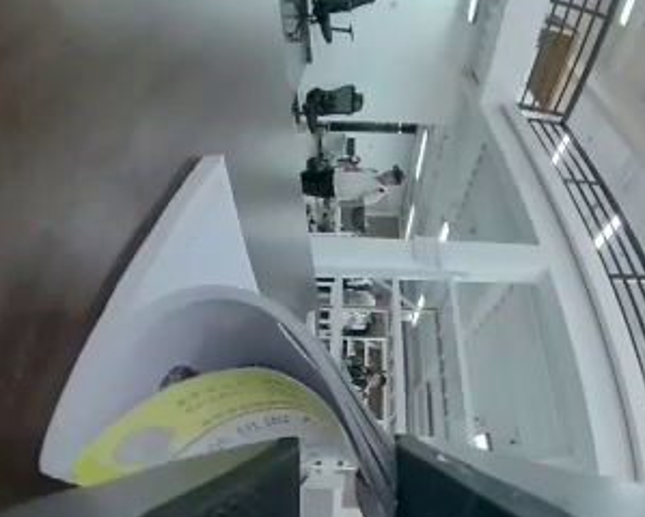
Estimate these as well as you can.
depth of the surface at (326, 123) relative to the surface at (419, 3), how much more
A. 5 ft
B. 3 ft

A. 5 ft

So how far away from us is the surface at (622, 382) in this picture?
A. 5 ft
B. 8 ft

A. 5 ft

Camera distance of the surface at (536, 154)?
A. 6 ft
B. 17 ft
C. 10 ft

C. 10 ft

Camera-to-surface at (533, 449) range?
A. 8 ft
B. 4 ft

A. 8 ft

